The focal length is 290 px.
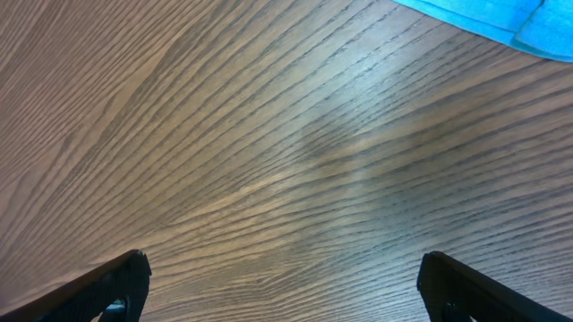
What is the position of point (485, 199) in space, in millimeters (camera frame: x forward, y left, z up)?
(166, -116, -23)

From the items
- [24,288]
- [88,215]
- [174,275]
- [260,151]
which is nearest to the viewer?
[260,151]

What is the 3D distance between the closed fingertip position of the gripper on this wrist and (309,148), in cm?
11.2

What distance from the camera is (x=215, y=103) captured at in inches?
8.40

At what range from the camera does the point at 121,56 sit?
23.4 centimetres

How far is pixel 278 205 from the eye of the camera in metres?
0.215

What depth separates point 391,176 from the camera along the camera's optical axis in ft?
0.597

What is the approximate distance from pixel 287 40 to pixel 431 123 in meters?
0.101

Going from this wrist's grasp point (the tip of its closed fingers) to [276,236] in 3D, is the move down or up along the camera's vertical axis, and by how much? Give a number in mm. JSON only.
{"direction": "down", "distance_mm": 24}

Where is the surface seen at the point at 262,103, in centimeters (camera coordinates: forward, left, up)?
(20.1, 1.5, 3.9)

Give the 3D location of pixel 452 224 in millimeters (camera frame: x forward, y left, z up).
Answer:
(176, -103, -40)

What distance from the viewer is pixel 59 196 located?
30.6 cm

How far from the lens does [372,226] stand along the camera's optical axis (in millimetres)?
194

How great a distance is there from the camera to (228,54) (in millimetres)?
201

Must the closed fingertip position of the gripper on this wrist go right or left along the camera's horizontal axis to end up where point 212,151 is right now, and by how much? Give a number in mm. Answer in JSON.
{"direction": "left", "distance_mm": 55}

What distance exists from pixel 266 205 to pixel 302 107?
78 mm

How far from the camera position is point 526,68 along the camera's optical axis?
14.6 cm

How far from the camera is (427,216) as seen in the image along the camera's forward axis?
0.180 metres

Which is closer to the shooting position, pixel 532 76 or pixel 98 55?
pixel 532 76

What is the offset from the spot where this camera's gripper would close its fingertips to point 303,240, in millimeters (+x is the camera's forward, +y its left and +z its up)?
(119, -15, -24)

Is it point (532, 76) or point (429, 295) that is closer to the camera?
point (429, 295)

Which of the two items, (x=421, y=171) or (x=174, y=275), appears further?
(x=174, y=275)

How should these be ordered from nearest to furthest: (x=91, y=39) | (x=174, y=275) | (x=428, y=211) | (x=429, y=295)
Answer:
(x=429, y=295) → (x=428, y=211) → (x=91, y=39) → (x=174, y=275)

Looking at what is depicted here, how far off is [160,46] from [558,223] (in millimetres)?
278

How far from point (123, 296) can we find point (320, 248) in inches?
5.94

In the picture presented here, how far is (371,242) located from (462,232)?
55 mm

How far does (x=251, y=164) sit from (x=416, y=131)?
0.113m
